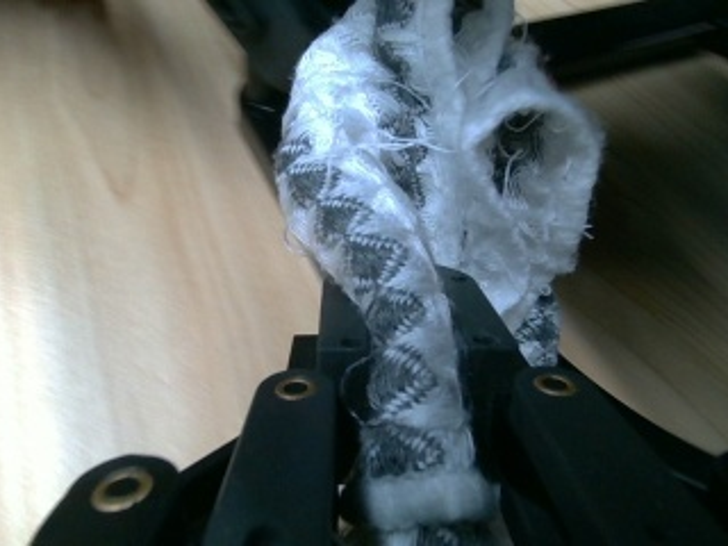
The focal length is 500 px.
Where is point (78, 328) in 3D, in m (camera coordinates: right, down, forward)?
(-0.072, 0.014, 0.123)

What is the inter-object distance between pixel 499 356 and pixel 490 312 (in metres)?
0.010

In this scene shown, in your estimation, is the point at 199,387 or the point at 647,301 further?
the point at 647,301

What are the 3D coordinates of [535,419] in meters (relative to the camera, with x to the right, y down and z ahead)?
(0.022, 0.019, 0.064)

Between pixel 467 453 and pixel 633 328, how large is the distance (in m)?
0.099

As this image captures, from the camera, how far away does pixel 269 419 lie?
0.063 m

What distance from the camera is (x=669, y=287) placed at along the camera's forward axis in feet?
0.513

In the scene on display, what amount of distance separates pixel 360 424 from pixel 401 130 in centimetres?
5.2

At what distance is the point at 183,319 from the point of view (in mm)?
128

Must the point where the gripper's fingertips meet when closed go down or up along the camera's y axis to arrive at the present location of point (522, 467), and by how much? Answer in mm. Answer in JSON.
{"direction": "down", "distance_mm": 20}

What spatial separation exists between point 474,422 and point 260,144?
0.121 m

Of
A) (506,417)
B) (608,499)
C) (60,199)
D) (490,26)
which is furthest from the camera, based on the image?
(60,199)

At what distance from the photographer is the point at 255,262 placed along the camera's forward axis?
0.140 meters

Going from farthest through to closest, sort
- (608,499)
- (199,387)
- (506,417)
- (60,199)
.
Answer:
(60,199), (199,387), (506,417), (608,499)

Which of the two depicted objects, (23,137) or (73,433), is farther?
(23,137)

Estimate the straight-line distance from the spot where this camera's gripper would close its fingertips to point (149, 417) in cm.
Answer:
6.2

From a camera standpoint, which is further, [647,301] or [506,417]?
[647,301]

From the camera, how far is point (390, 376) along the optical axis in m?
0.075

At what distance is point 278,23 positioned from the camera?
0.108m

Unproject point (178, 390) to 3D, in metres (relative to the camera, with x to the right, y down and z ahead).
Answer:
(-0.045, 0.028, 0.118)

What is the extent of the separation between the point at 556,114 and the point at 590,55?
14.6 cm

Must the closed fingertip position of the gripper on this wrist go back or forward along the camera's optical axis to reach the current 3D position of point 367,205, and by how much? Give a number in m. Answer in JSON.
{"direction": "back", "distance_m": 0.029}

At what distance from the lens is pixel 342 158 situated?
3.43 inches

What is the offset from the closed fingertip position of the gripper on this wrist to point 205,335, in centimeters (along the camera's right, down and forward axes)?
(-4.7, 1.0, 1.4)

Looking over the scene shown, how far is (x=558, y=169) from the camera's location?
0.100 meters

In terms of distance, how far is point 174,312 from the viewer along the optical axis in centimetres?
12.8
